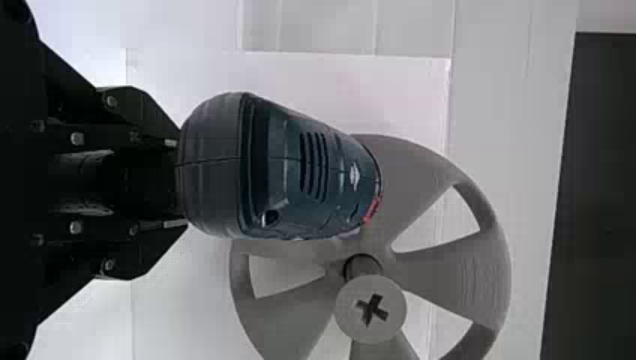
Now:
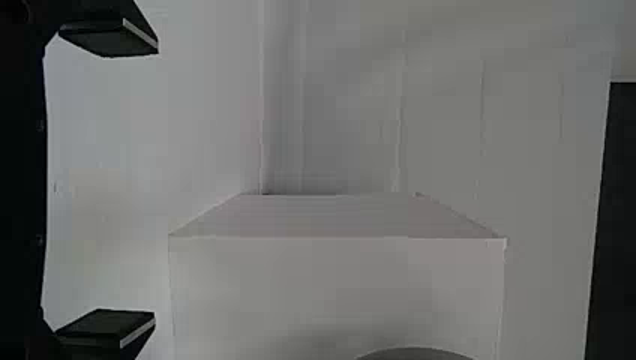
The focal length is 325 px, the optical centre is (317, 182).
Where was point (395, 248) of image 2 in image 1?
[344, 64]
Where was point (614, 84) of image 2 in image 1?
[578, 29]
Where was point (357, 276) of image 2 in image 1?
[308, 92]
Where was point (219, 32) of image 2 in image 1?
out of view
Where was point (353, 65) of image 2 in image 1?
out of view
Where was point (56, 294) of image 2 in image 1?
out of view
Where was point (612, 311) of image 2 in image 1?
[573, 250]
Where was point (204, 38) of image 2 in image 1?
out of view
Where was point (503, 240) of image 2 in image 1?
[446, 60]
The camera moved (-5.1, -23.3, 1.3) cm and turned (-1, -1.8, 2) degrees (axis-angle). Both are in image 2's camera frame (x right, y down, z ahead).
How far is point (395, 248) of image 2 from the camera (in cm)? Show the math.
Match in image 1: (344, 64)
Lens distortion: small
Corrected for the turn = (344, 64) rotated by (1, 1.8, -2) degrees = (350, 56)
Disparity in y = 56 - 248 = -192 px
Pixels from centre = 56 - 182 = -126 px
Depth = (focal length · move down - pixels from centre · move ahead) / disparity = (325 · (-23.3) - (-126) · 1.3) / (-192) = (-7572.5 - (-163.8)) / (-192) = -7408.7 / (-192) = 38.6 cm
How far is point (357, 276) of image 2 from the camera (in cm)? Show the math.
Match in image 1: (308, 92)
Lens distortion: small
Corrected for the turn = (308, 92) rotated by (1, 1.8, -2) degrees = (315, 86)
Disparity in y = 86 - 276 = -190 px
Pixels from centre = 86 - 182 = -96 px
Depth = (focal length · move down - pixels from centre · move ahead) / disparity = (325 · (-23.3) - (-96) · 1.3) / (-190) = (-7572.5 - (-124.8)) / (-190) = -7447.7 / (-190) = 39.2 cm
